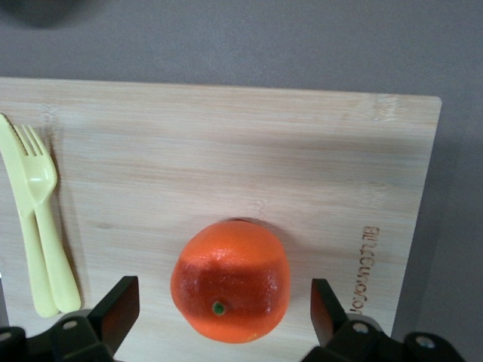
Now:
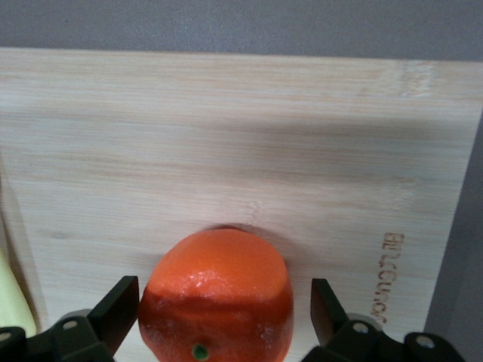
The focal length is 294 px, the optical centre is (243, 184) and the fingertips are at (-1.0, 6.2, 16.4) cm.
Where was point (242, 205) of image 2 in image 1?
[251, 203]
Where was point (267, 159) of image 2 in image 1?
[271, 167]
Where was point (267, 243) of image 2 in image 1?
[271, 233]
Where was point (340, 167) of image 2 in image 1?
[328, 174]
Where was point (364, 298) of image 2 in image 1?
[349, 280]
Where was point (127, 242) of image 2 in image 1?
[159, 232]
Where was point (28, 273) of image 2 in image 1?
[77, 256]
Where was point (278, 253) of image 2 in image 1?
[279, 242]
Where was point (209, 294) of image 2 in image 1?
[226, 265]
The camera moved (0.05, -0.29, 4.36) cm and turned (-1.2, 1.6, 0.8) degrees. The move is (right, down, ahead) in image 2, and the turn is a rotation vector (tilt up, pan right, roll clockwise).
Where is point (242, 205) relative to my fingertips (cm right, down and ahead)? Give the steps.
Match in image 1: (251, 203)
Lens distortion: small
Without the rotation = (251, 203) rotated by (1.2, -1.6, -0.8) degrees = (243, 197)
Parallax in y = 197 - 205 = -8 px, too small to triangulate
Depth ≈ 16.0 cm
Right of the camera = (x - centre x) × depth / focal length = (242 - 243) × 16.0 / 294 = -0.1 cm
Down from the camera = (y - centre y) × depth / focal length = (205 - 184) × 16.0 / 294 = 1.1 cm
Offset = (right, down, depth) - fingertips = (-0.1, 1.1, 16.0) - (-1.0, 6.2, 16.4) = (0.9, -5.1, -0.4) cm
Between the fingers? no
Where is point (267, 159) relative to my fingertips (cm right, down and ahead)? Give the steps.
Match in image 1: (271, 167)
Lens distortion: small
Without the rotation = (271, 167) rotated by (1.2, -1.6, -0.8) degrees = (262, 161)
Parallax in x = 262 - 267 = -5 px, too small to triangulate
Depth ≈ 15.1 cm
Right of the camera = (x - centre x) × depth / focal length = (267 - 243) × 15.1 / 294 = 1.2 cm
Down from the camera = (y - centre y) × depth / focal length = (159 - 184) × 15.1 / 294 = -1.3 cm
Offset = (right, down, depth) - fingertips = (1.2, -1.3, 15.1) - (-1.0, 6.2, 16.4) = (2.2, -7.5, -1.3) cm
Between the fingers? no
